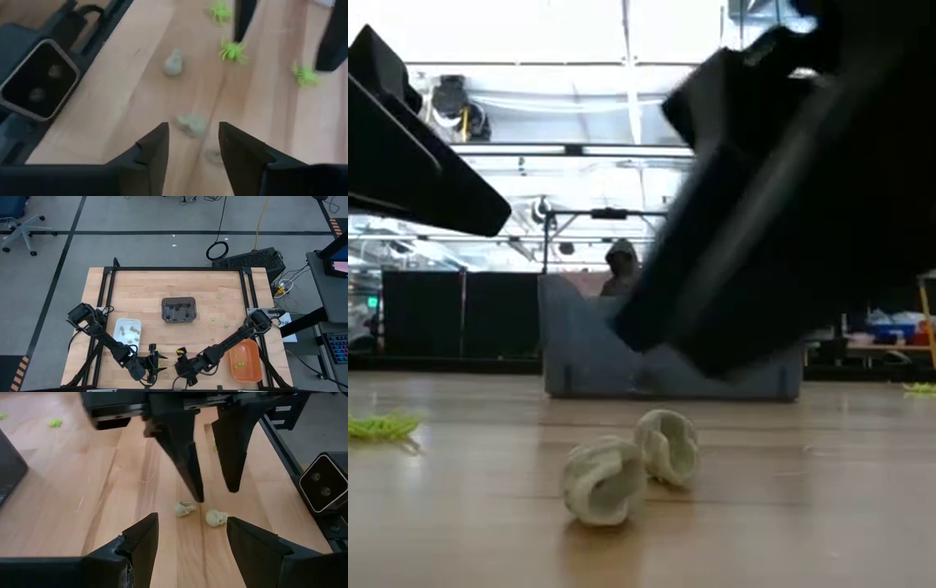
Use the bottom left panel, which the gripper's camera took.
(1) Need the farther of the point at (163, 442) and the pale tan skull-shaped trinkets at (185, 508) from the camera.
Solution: The pale tan skull-shaped trinkets at (185, 508)
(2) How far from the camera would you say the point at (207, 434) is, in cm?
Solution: ~28.1 cm
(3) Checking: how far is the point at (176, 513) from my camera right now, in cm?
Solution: ~19.1 cm
